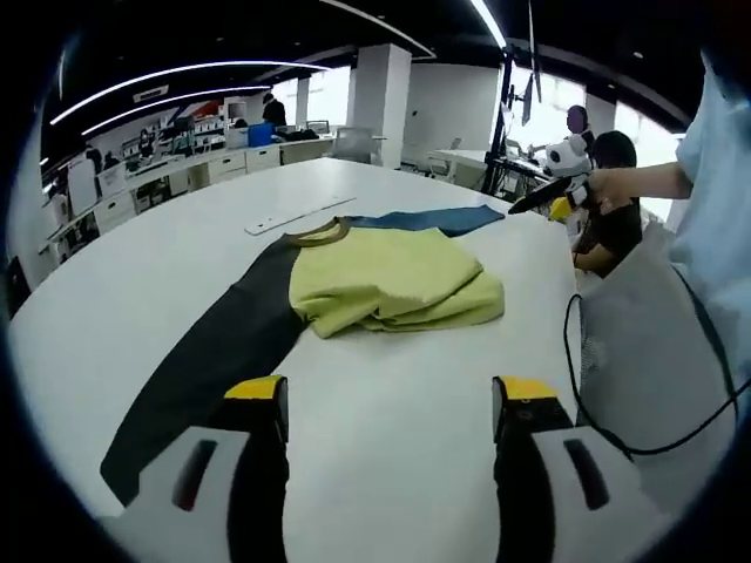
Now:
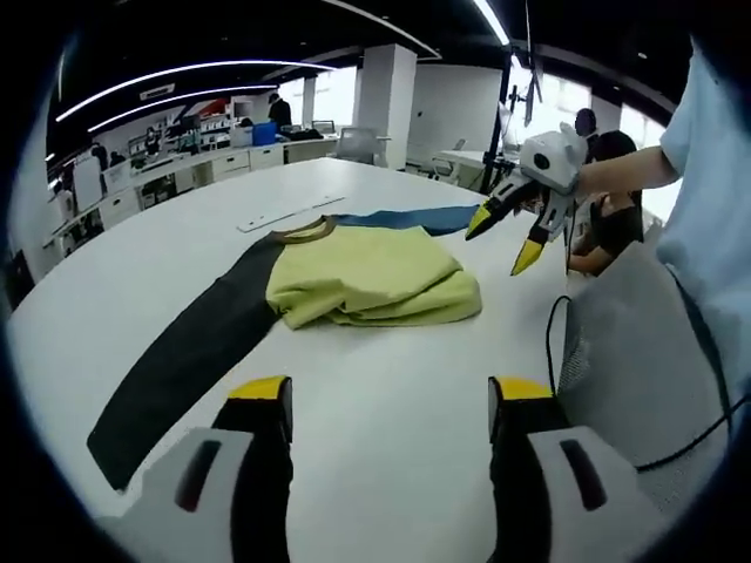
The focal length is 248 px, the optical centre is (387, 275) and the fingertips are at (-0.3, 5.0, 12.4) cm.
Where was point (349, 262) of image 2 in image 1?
[370, 265]
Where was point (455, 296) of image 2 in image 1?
[482, 298]
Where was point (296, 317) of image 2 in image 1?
[326, 325]
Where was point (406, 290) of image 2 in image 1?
[437, 293]
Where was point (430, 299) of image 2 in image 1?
[459, 302]
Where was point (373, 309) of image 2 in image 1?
[406, 314]
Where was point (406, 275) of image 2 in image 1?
[434, 278]
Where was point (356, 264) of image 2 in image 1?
[378, 268]
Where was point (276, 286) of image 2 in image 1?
[301, 293]
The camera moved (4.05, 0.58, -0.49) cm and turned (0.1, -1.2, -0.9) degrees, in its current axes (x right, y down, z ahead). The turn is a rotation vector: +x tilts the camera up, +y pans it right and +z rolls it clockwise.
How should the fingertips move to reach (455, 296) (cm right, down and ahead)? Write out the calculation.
Same point in image 1: (482, 298)
Lens distortion: too large to triangulate
Depth by eye ≈ 28.5 cm
Right of the camera ≈ 8.1 cm
Down from the camera ≈ 2.4 cm
From the fingertips = (right, down, depth) − fingertips = (8.1, 2.4, 28.5) − (-0.3, 5.0, 12.4) = (8.4, -2.6, 16.1) cm
Between the fingers? no
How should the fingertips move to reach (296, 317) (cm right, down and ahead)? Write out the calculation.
Same point in image 1: (326, 325)
Lens distortion: too large to triangulate
Depth by eye ≈ 26.2 cm
Right of the camera ≈ -10.2 cm
Down from the camera ≈ 4.7 cm
From the fingertips = (right, down, depth) − fingertips = (-10.2, 4.7, 26.2) − (-0.3, 5.0, 12.4) = (-9.9, -0.3, 13.8) cm
Between the fingers? no
